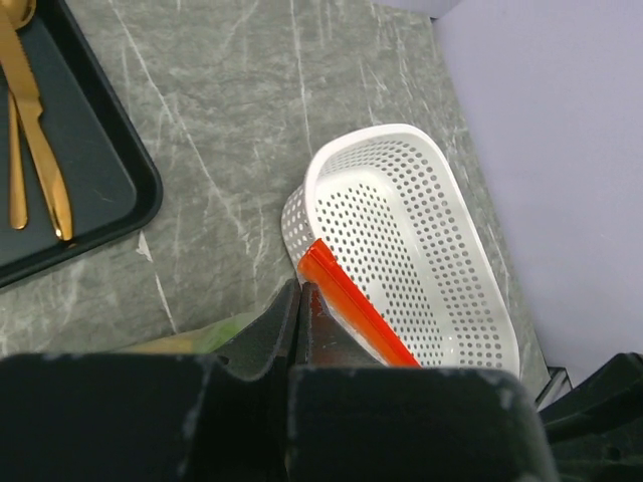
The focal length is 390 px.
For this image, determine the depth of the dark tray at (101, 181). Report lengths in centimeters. It's about 31.9 cm away.
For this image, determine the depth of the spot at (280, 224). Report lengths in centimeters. It's about 41.9 cm away.
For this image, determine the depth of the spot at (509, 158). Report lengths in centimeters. It's about 71.7 cm away.
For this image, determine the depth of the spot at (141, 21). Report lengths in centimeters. It's about 36.8 cm away.
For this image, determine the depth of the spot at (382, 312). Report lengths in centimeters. It's about 47.5 cm away.
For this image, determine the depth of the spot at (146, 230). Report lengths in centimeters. It's about 33.4 cm away.
